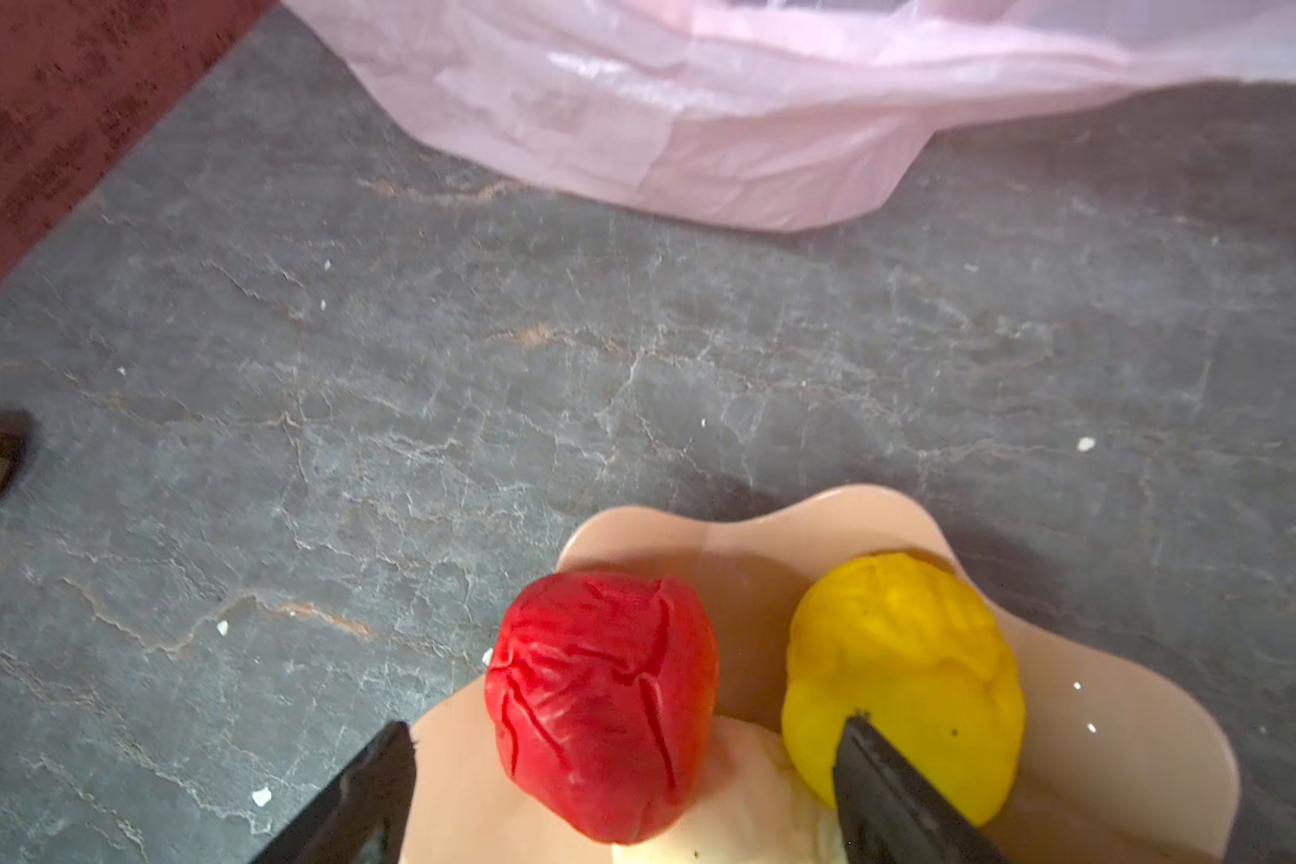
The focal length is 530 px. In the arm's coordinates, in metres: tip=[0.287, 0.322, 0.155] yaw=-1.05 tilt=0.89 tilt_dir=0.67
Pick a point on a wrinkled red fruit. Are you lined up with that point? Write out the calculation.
Wrinkled red fruit: pixel (603, 677)
Spot straight below the gripper: (642, 738)
Error right in the picture: about -0.010 m
Error up in the picture: about 0.014 m
Picture right, in the arm's axes = (cos(yaw), sin(yaw)) = (cos(-1.05), sin(-1.05)) = (0.498, -0.867)
Picture up, in the arm's axes = (-sin(yaw), cos(yaw)) = (0.867, 0.498)
Move = error right * picture right + error up * picture up = -0.010 * (0.498, -0.867) + 0.014 * (0.867, 0.498) = (0.007, 0.016) m
Goal = tip + move = (0.287, 0.322) + (0.007, 0.016) = (0.294, 0.338) m
Length of the move = sqrt(0.007^2 + 0.016^2) = 0.017 m
Lined up (within 0.02 m)? 0.017 < 0.02, so yes
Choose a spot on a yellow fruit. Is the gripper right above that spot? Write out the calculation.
Yellow fruit: pixel (900, 652)
Spot straight below the gripper: (642, 738)
Error right in the picture: about 0.069 m
Error up in the picture: about 0.019 m
Picture right, in the arm's axes = (cos(yaw), sin(yaw)) = (cos(-1.05), sin(-1.05)) = (0.498, -0.867)
Picture up, in the arm's axes = (-sin(yaw), cos(yaw)) = (0.867, 0.498)
Move = error right * picture right + error up * picture up = 0.069 * (0.498, -0.867) + 0.019 * (0.867, 0.498) = (0.051, -0.050) m
Goal = tip + move = (0.287, 0.322) + (0.051, -0.050) = (0.338, 0.272) m
Length of the move = sqrt(0.051^2 + (-0.050)^2) = 0.071 m
Lined up (within 0.02 m)? 0.071 >= 0.02, so no
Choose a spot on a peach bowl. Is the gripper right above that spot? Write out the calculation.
Peach bowl: pixel (1118, 814)
Spot straight below the gripper: (642, 738)
Error right in the picture: about 0.131 m
Error up in the picture: about -0.021 m
Picture right, in the arm's axes = (cos(yaw), sin(yaw)) = (cos(-1.05), sin(-1.05)) = (0.498, -0.867)
Picture up, in the arm's axes = (-sin(yaw), cos(yaw)) = (0.867, 0.498)
Move = error right * picture right + error up * picture up = 0.131 * (0.498, -0.867) + (-0.021) * (0.867, 0.498) = (0.047, -0.124) m
Goal = tip + move = (0.287, 0.322) + (0.047, -0.124) = (0.334, 0.198) m
Length of the move = sqrt(0.047^2 + (-0.124)^2) = 0.133 m
Lined up (within 0.02 m)? 0.133 >= 0.02, so no
